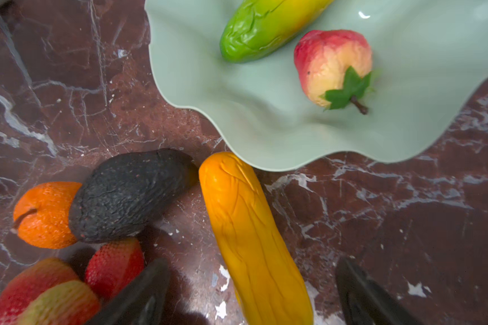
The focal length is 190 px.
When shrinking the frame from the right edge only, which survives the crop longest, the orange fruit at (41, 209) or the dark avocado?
the orange fruit

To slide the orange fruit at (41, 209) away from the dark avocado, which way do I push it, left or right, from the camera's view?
left

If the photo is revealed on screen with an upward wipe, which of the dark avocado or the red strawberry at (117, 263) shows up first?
the red strawberry

